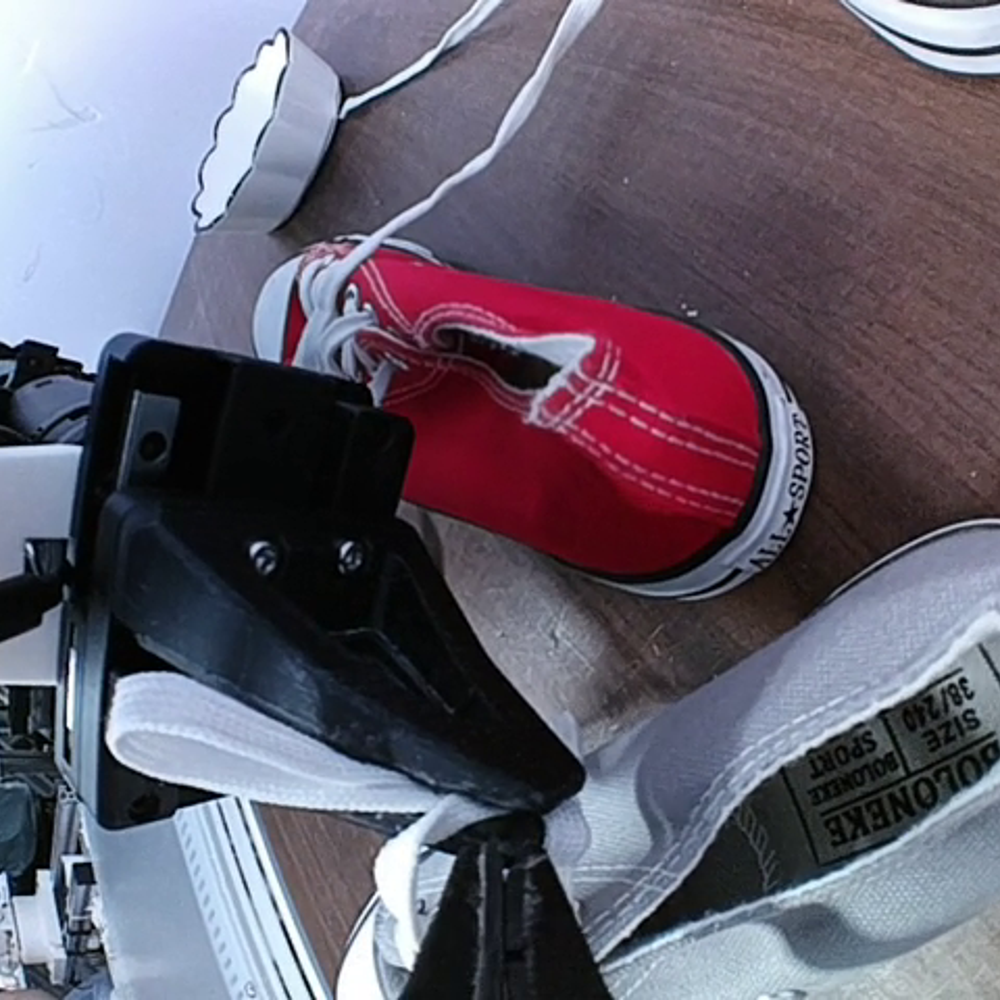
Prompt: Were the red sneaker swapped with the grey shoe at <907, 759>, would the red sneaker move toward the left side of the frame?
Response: No

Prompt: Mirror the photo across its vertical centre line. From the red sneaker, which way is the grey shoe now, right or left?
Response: Left

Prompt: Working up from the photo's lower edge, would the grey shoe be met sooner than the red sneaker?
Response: Yes

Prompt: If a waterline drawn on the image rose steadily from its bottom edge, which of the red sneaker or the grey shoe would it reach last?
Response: The red sneaker

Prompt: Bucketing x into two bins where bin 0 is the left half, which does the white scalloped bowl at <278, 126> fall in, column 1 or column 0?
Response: Column 0

